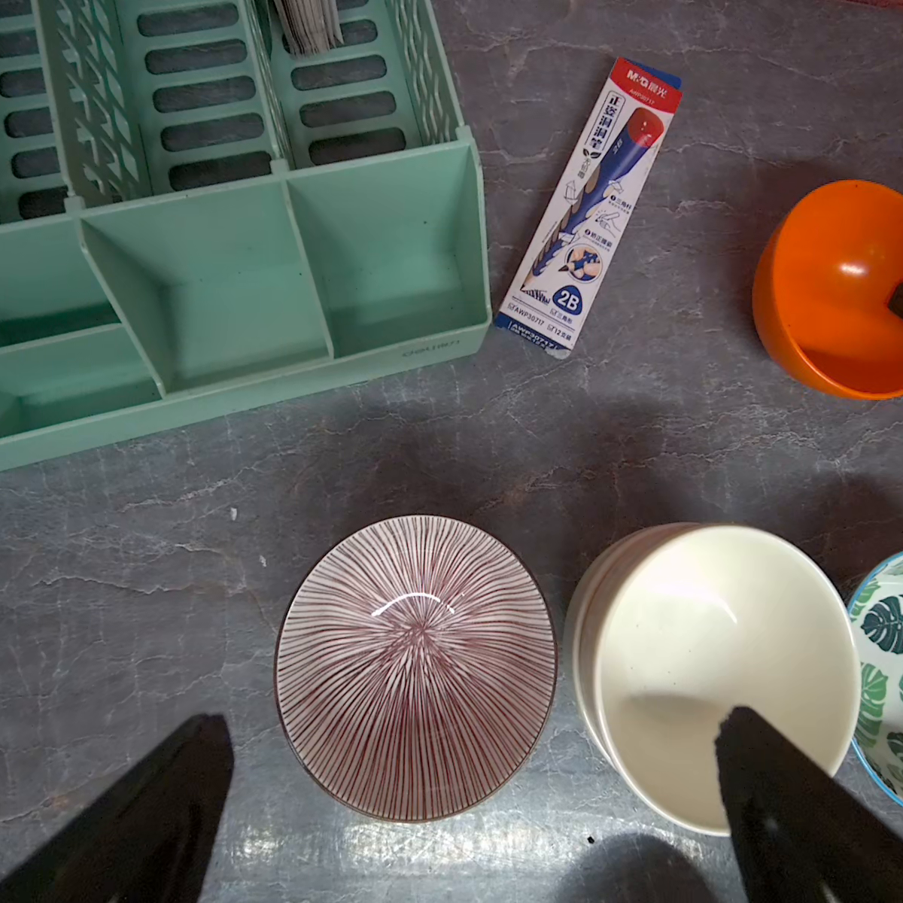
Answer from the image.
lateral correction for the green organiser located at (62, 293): left 19.2cm
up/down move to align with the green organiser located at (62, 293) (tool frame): up 4.1cm
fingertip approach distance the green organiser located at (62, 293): 18.1cm
